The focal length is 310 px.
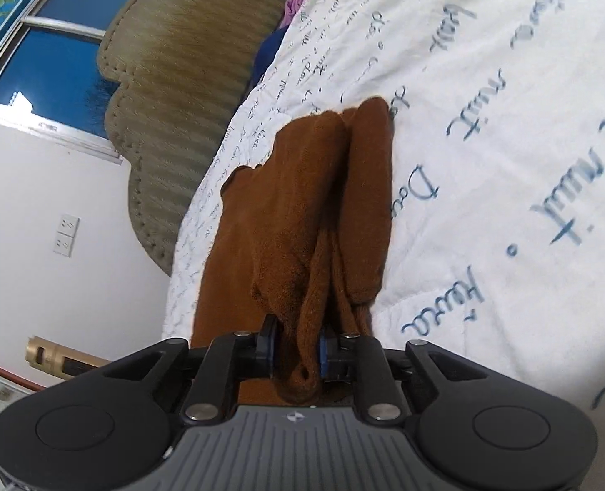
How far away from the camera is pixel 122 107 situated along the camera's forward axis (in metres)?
1.074

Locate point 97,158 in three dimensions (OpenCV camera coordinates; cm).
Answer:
(-88.8, -38.5, 109.9)

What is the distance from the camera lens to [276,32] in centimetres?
91.1

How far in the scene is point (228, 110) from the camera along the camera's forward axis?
1.281m

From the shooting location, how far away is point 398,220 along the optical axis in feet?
0.522

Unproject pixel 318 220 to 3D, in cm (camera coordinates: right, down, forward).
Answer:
(0.9, -1.3, 16.8)

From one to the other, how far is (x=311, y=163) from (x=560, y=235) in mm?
135

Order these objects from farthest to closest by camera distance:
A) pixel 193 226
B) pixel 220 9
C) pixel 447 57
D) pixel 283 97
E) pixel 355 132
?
pixel 220 9 > pixel 193 226 > pixel 283 97 > pixel 355 132 > pixel 447 57

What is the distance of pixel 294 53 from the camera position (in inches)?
19.20

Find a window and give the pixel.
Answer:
(44,62)

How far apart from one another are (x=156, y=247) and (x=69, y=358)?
59.6 cm

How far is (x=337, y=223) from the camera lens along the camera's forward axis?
17.8 cm

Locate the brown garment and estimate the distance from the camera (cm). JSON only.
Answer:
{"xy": [311, 203], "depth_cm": 16.6}

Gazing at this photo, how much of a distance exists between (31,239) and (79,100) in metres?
0.679

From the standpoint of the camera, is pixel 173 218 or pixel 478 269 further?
pixel 173 218

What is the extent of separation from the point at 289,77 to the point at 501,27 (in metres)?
0.401

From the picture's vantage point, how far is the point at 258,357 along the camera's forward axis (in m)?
0.094

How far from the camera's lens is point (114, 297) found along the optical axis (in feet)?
3.759

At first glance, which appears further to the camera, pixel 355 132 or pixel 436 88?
pixel 355 132
